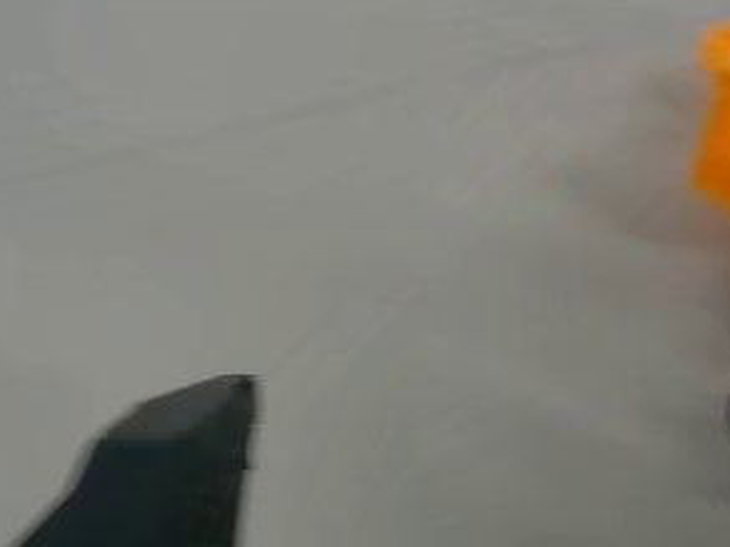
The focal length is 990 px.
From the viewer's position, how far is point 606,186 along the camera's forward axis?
8.68 inches

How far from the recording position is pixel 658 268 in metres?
0.20

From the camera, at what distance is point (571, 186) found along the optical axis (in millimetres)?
220

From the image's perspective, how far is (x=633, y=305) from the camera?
0.19 m

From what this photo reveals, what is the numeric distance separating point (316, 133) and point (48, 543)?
0.17 m

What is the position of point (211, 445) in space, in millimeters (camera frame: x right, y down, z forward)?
(-13, 15, 84)

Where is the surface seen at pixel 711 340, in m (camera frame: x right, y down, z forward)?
(0.065, 0.013, 0.182)

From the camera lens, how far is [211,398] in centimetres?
9.1

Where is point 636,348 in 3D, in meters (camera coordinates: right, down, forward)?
(0.050, 0.014, 0.180)

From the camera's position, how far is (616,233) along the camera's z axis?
0.21 m

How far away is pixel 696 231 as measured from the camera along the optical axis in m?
0.21

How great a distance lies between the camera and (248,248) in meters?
0.20

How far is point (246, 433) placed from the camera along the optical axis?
0.10 metres
